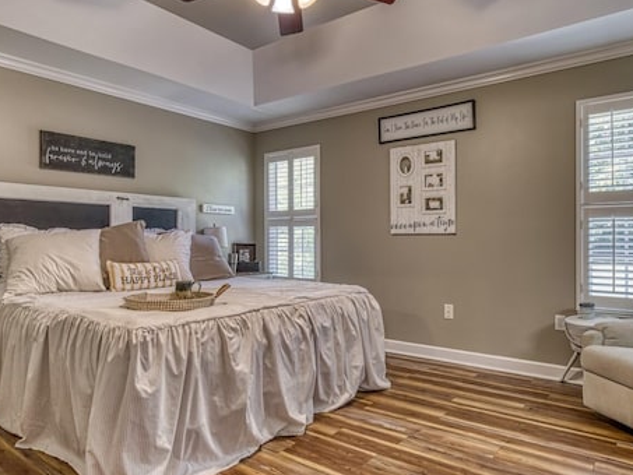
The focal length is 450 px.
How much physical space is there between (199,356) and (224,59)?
10.0ft

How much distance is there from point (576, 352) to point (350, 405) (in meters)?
1.65

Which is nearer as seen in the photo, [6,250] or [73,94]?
[6,250]

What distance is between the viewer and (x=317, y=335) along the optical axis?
2739mm

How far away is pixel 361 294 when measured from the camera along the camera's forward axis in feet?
10.4

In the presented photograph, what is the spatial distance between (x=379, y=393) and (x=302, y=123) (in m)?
2.99

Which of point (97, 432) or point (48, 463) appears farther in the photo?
point (48, 463)

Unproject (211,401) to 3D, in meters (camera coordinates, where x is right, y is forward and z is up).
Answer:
(-0.49, 2.14, -0.77)

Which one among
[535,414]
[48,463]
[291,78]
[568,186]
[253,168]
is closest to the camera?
[48,463]

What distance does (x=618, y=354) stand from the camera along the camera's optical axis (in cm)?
257

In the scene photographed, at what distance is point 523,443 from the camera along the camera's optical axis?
2.38m

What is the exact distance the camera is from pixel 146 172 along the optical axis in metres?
4.22

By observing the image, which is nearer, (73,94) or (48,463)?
(48,463)

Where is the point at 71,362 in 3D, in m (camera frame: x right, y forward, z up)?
(-1.10, 2.04, -0.56)

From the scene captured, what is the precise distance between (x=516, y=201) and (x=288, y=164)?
2454mm

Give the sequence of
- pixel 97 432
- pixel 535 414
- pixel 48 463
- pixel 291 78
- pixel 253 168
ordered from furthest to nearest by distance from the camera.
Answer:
pixel 253 168, pixel 291 78, pixel 535 414, pixel 48 463, pixel 97 432

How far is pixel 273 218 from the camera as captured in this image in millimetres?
5235

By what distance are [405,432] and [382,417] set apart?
0.79ft

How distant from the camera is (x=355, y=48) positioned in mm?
3789

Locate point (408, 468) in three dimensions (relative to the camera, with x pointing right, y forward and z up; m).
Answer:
(0.43, 2.13, -1.08)

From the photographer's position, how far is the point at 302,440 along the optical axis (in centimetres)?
244

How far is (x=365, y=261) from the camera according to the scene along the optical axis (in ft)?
14.8

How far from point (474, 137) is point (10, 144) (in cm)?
364
